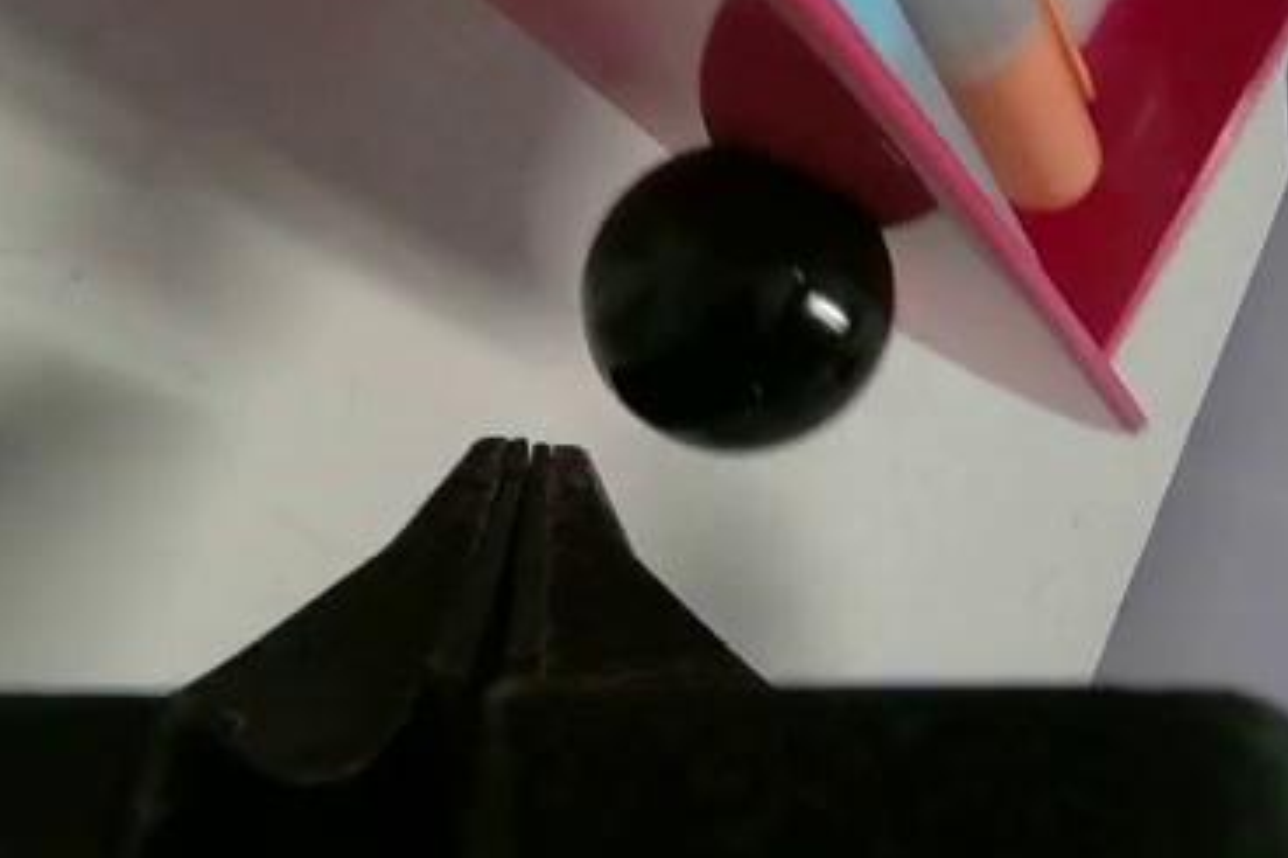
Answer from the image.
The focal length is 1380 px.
Input: check: width of the black knob < 60 millimetres?
Output: yes
